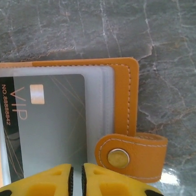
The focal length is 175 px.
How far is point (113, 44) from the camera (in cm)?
9.3
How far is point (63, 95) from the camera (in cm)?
9.2
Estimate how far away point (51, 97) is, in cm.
9.5
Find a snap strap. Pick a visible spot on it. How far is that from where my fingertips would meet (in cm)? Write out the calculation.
Where the fingertips would meet: pixel (77, 171), depth ≈ 9.3 cm
Snap strap: pixel (131, 153), depth ≈ 7.9 cm
Forward = object depth - fingertip depth = 7.9 - 9.3 = -1.4 cm
Right of the fingertips ≈ 2.4 cm
Down from the fingertips ≈ -1.3 cm
Distance = √(forward² + right² + down²) = √((-1.4)² + 2.4² + (-1.3)²) = 3.1 cm
